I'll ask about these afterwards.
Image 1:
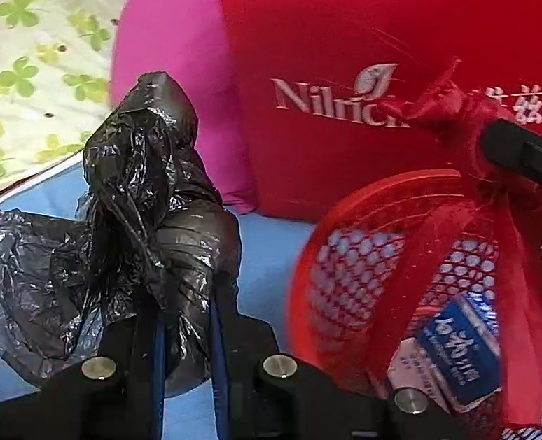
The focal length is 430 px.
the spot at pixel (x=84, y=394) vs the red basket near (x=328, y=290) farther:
The red basket near (x=328, y=290).
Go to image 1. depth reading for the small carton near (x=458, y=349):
31.3 centimetres.
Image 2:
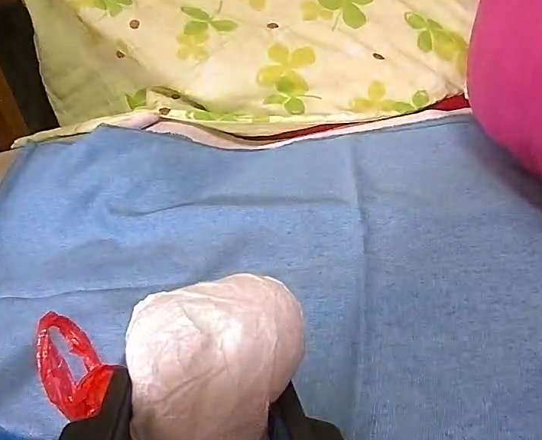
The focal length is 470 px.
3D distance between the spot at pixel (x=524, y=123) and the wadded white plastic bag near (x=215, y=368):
39.7 centimetres.
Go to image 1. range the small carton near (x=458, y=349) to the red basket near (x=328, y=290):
12.4 centimetres.
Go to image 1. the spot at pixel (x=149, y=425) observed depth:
6.9 centimetres.
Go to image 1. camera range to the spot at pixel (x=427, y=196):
32.7 centimetres.
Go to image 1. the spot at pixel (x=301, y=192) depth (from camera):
46.1 centimetres.
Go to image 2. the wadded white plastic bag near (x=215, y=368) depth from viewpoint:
9.8 centimetres.
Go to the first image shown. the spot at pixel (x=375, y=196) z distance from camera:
31.5 centimetres.
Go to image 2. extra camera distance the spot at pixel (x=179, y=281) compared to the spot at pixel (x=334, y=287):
6.2 centimetres.
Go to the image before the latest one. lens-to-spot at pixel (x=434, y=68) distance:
30.1 centimetres.
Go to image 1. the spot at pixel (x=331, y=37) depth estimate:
31.2 centimetres.
